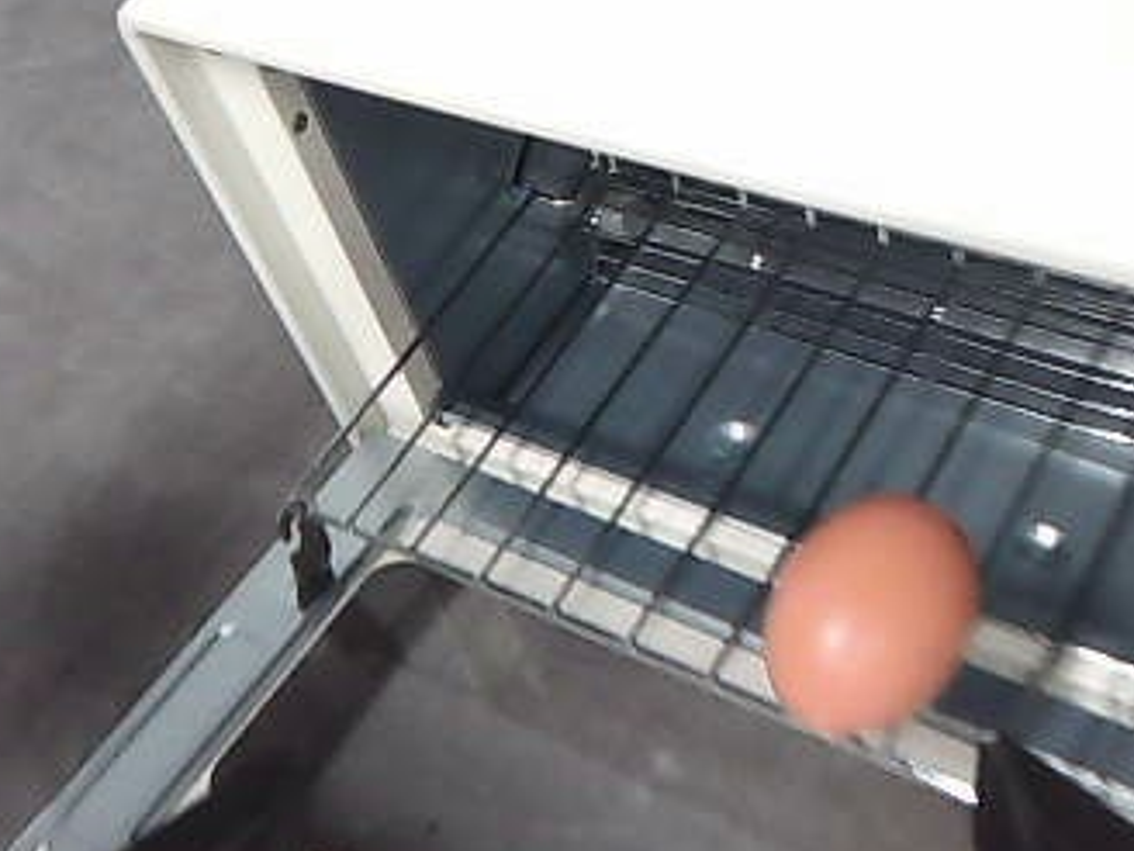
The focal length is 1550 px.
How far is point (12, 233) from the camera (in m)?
0.661
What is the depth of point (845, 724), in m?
0.346
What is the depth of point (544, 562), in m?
0.480
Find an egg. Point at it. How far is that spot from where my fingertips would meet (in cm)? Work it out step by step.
Where the fingertips would meet: pixel (648, 795), depth ≈ 12.3 cm
Egg: pixel (872, 600), depth ≈ 34.0 cm
Ahead = object depth - fingertip depth = 34.0 - 12.3 = 21.7 cm
Right of the fingertips ≈ 5.1 cm
Down from the fingertips ≈ 1.0 cm
Total distance = sqrt(ahead^2 + right^2 + down^2) = sqrt(21.7^2 + 5.1^2 + 1.0^2) = 22.3 cm
